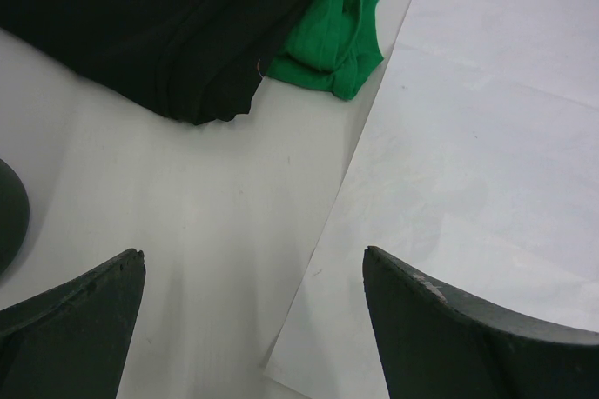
- how far in front of the tool tip is the creased white paper sheet near (481, 190), along the approach
Give it in centimetres.
= 7.1
- Would you say the creased white paper sheet near (481, 190) is left or right of the gripper?
= right
